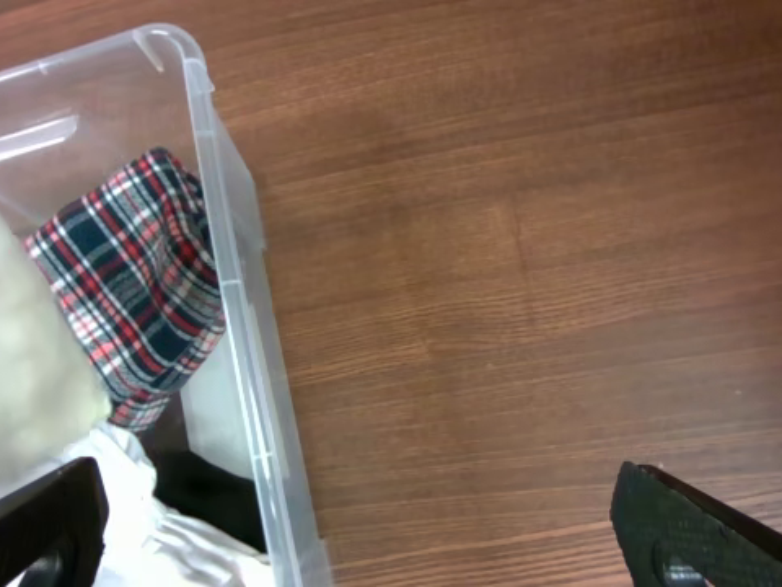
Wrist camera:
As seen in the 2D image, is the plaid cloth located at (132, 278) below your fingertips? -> No
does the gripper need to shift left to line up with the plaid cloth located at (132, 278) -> Yes
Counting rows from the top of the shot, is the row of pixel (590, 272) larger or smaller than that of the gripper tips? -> Smaller
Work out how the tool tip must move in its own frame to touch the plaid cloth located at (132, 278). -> Left: 14.8 cm / down: 5.5 cm / forward: 22.4 cm
